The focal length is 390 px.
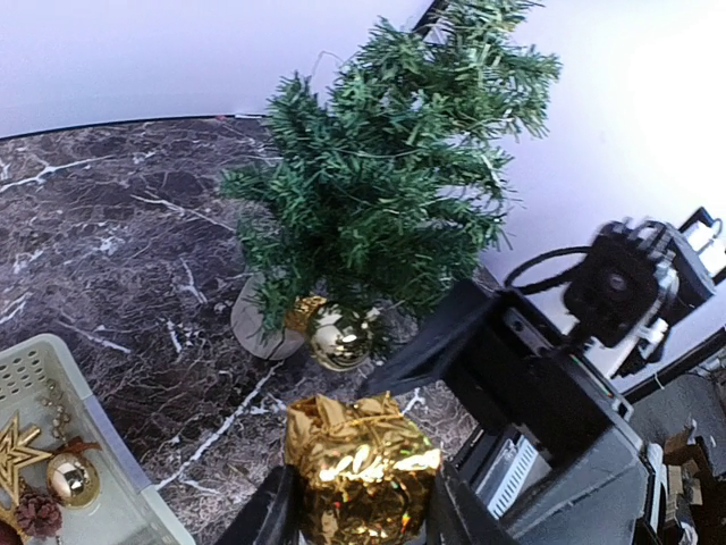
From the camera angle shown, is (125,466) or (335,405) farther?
(125,466)

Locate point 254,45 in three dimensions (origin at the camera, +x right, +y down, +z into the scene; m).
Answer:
(-0.183, -0.421, 0.621)

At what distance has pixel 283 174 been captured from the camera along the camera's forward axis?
23.5cm

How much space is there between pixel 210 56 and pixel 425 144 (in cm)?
55.7

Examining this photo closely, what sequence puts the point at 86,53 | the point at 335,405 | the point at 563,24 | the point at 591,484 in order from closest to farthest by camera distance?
the point at 335,405
the point at 591,484
the point at 86,53
the point at 563,24

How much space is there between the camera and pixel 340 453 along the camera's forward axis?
8.0 cm

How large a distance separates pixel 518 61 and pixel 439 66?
57 millimetres

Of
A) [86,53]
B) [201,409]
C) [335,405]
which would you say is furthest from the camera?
[86,53]

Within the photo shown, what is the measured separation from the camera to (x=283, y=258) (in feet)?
0.98

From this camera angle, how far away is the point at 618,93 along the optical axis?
2.022 ft

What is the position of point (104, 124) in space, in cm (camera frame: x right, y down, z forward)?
(-41.8, -25.1, 53.0)

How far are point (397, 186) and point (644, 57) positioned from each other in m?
0.77

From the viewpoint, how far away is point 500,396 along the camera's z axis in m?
0.20

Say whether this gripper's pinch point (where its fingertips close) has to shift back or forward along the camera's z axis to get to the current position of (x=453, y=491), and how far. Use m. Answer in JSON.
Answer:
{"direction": "back", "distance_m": 0.019}

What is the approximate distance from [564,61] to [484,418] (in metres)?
0.81

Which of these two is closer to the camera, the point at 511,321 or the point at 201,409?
the point at 511,321

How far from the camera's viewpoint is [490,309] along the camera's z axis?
0.633ft

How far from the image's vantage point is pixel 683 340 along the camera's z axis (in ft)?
2.11

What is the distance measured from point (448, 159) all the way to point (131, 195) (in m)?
0.42

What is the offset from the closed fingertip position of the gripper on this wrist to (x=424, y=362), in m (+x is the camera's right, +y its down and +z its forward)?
(0.032, -0.011, 0.090)

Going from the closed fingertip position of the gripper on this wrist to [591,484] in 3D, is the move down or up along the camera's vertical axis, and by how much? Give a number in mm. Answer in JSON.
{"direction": "down", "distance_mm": 33}

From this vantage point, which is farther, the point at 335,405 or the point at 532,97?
the point at 532,97

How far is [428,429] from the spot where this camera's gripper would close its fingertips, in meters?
0.44

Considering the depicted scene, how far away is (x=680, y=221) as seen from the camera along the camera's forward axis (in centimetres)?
60.1

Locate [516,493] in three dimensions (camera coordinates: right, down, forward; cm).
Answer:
(24.6, 33.0, 48.8)

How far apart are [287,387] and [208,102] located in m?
0.55

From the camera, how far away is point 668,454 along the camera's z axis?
7.825 ft
